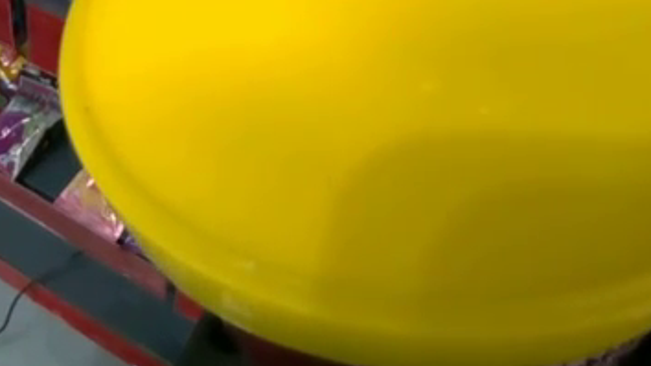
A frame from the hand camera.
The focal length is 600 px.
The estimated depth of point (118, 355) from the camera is 119 cm.
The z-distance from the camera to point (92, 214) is 81 cm.
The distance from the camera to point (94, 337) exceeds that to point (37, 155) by 34 cm.
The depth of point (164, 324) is 115 cm.
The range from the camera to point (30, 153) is 86 cm.
